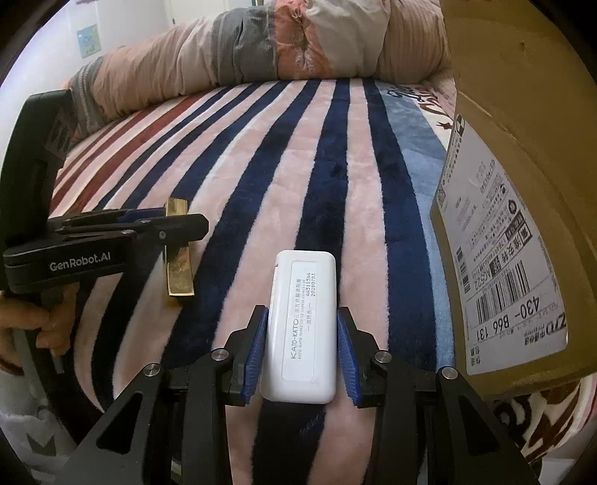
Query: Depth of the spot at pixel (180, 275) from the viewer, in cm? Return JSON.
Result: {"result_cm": 12.9}
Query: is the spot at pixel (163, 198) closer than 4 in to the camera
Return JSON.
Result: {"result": false}
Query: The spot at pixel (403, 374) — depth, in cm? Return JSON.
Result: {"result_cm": 6.6}
